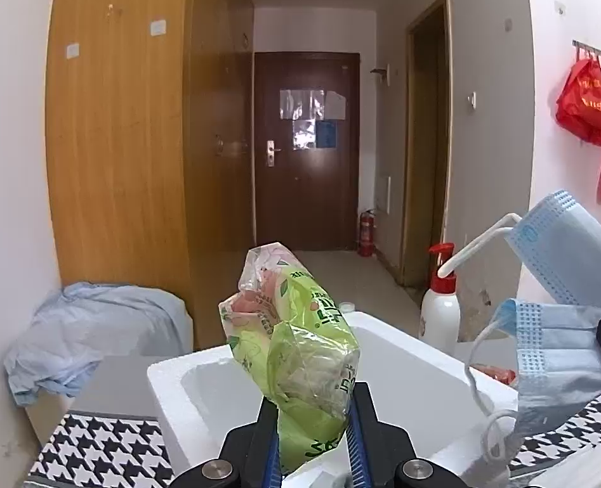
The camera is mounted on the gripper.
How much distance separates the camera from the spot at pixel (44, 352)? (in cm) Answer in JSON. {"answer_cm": 99.4}
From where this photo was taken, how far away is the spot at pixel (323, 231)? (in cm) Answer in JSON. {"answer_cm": 402.1}
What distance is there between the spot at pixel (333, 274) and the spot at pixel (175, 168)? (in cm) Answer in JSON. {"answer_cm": 217.7}
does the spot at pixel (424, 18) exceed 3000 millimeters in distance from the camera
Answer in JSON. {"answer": false}
